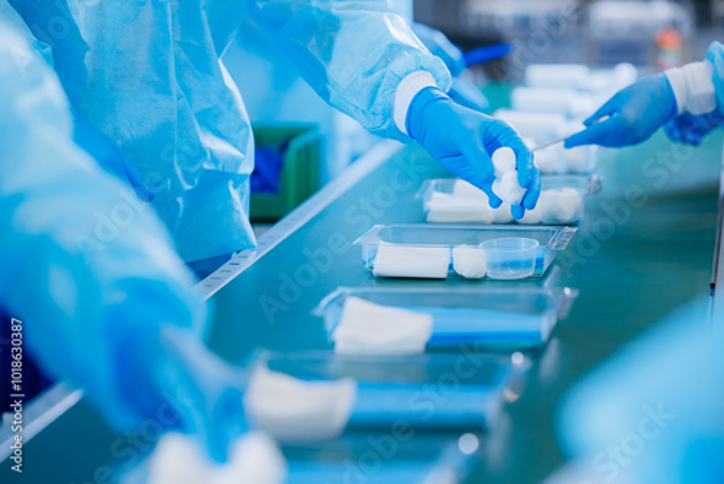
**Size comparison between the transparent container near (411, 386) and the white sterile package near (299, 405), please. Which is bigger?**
The transparent container

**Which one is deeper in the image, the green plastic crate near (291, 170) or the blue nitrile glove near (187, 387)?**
The green plastic crate

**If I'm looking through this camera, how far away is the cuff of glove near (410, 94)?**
Approximately 61.6 inches

